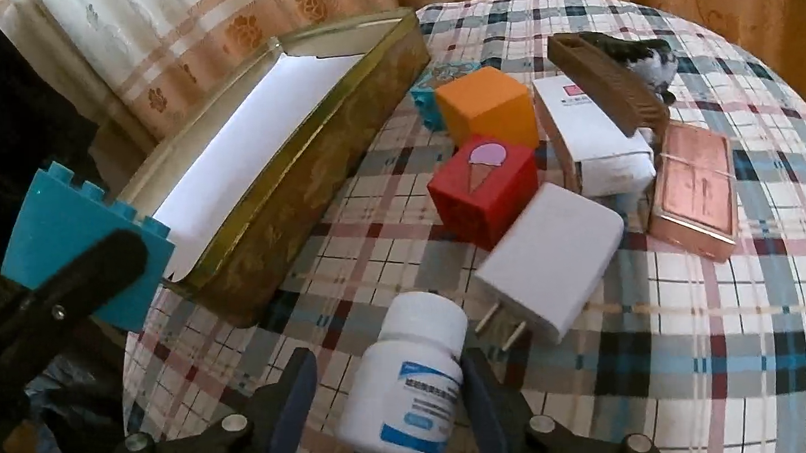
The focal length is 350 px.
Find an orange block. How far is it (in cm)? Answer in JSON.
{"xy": [486, 102], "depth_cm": 14.6}
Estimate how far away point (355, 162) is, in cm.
22.2
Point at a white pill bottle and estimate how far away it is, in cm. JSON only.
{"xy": [404, 395], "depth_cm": 9.4}
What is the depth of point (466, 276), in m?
0.15
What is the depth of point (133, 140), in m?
0.85
